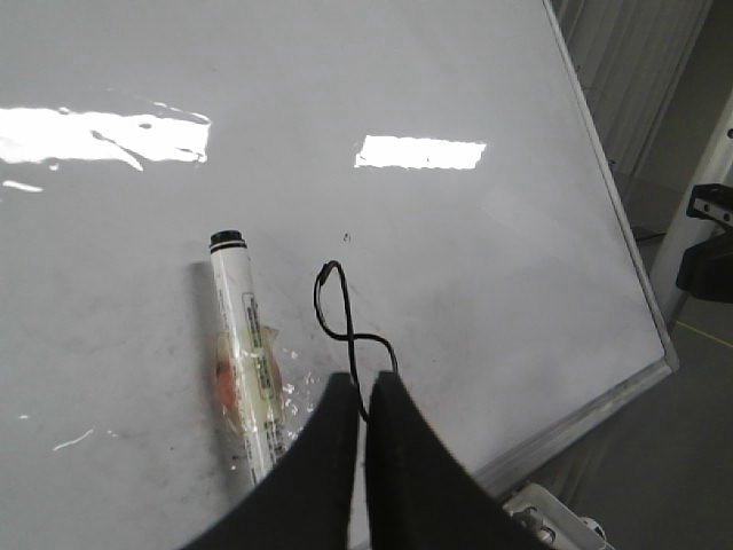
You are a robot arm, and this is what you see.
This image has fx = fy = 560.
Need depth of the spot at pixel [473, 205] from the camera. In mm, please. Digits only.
422
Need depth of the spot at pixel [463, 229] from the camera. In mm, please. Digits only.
401
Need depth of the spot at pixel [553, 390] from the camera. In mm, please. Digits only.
435
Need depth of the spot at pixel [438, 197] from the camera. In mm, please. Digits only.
389
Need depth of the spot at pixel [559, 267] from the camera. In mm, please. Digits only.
498
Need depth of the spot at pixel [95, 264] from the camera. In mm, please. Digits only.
212
